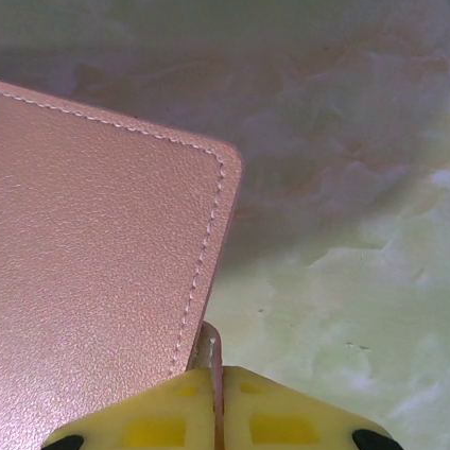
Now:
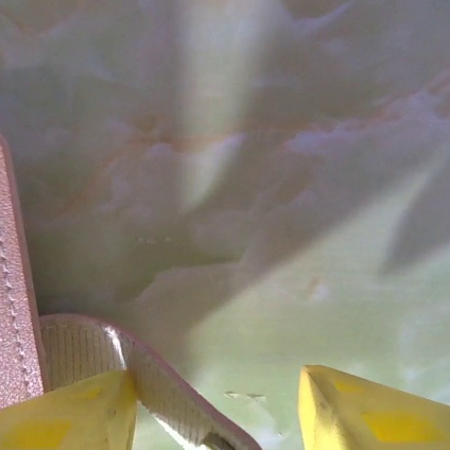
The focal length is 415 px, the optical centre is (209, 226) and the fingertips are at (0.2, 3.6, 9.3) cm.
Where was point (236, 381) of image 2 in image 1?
[355, 335]
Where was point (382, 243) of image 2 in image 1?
out of view
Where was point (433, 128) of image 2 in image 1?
out of view
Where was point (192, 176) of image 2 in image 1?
[370, 187]
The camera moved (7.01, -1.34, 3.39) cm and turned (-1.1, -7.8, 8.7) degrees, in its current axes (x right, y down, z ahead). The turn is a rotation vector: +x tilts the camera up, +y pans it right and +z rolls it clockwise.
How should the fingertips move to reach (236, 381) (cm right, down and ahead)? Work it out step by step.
Same point in image 1: (355, 335)
Lens distortion: small
With the camera's turn undone = (355, 335) rotated by (1.1, 7.8, -8.7) degrees = (437, 304)
Disparity in x = 437 - 236 = 201 px
Pixels from centre = 437 - 209 = 228 px
Depth = (focal length * move right - pixels from centre * move ahead) / disparity = (415 * 7.01 - 228 * 3.39) / 201 = (2909.15 - 772.92) / 201 = 2136.23 / 201 = 10.6 cm
Right of the camera = (x - centre x) * depth / focal length = (236 - 209) * 10.6 / 415 = 0.7 cm
Down from the camera = (y - centre y) * depth / focal length = (381 - 226) * 10.6 / 415 = 4.0 cm
From the fingertips = (right, down, depth) - fingertips = (0.7, 4.0, 10.6) - (0.2, 3.6, 9.3) = (0.5, 0.4, 1.3) cm
If I closed now, would that point be between the fingertips? maybe
